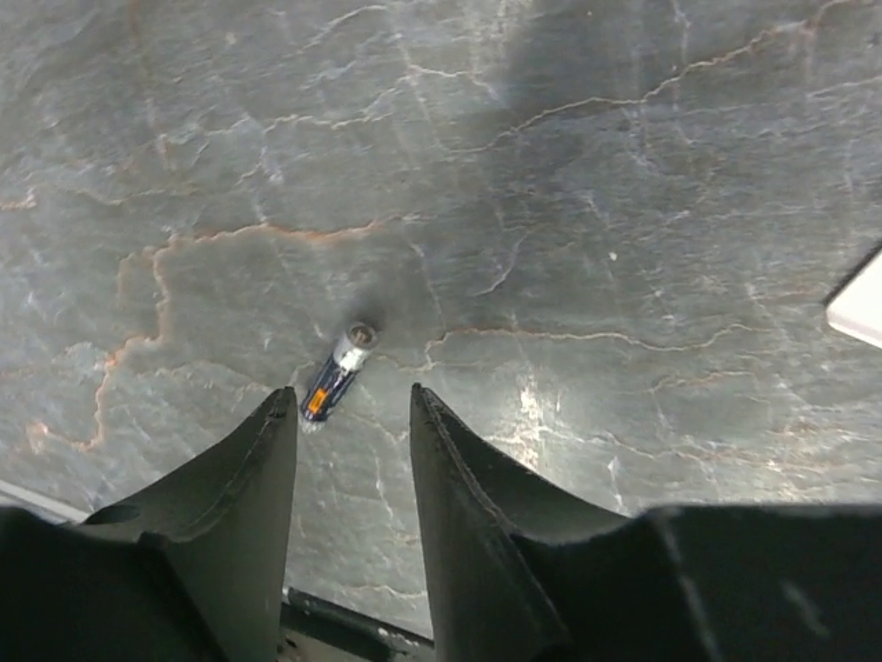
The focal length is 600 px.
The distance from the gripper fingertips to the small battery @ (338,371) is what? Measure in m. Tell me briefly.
I'd put it at 0.019 meters.
